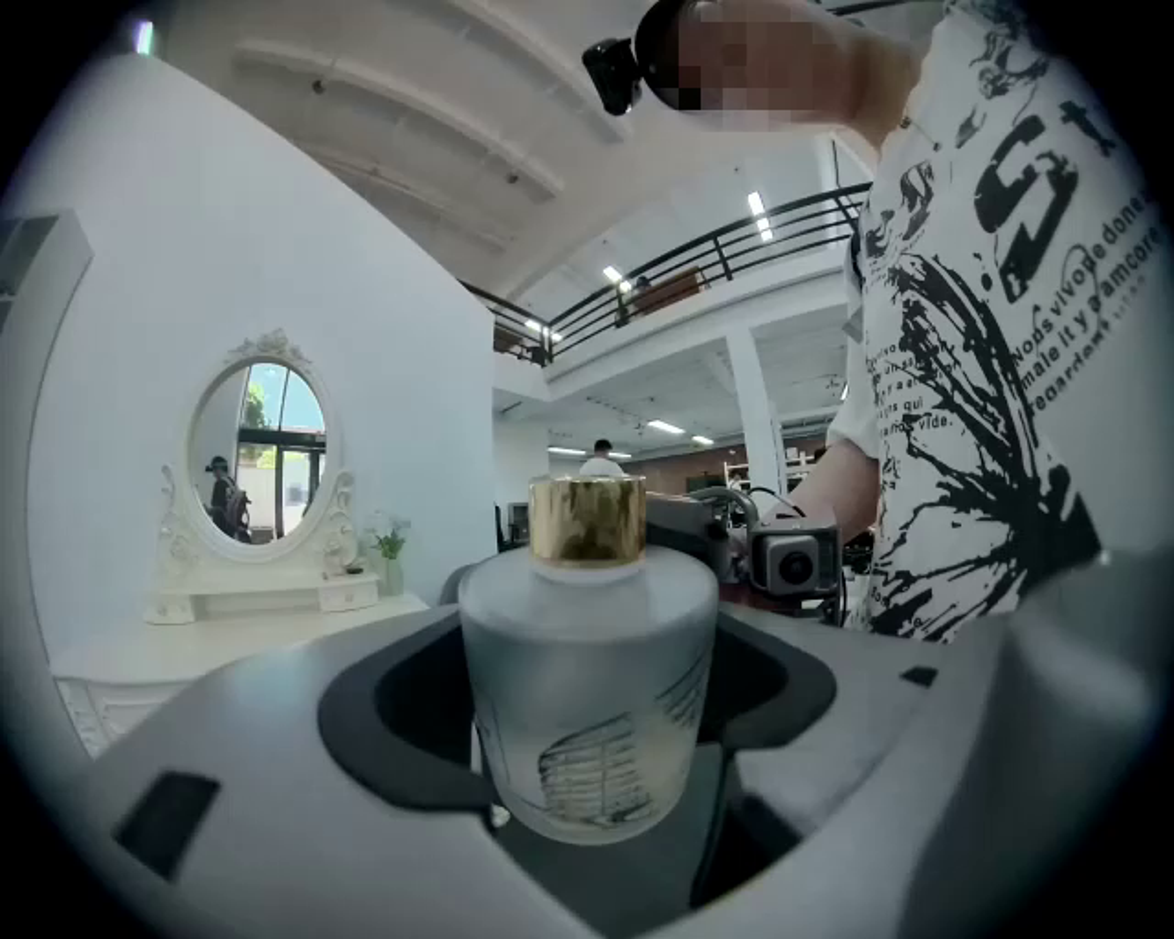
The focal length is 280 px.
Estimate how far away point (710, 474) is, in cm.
561.9
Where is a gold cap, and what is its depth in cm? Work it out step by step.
Pixel: (584, 519)
Opposite edges: (587, 477), (587, 567)
Apparent size = 567 - 477 = 90 px
Real size ≈ 2.7 cm
Depth = focal length * real size / apparent size = 280 * 2.7 / 90 = 8.4 cm
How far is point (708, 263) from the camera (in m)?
2.797
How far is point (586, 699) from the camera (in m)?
0.061
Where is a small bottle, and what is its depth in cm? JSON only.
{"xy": [589, 633], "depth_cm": 6.5}
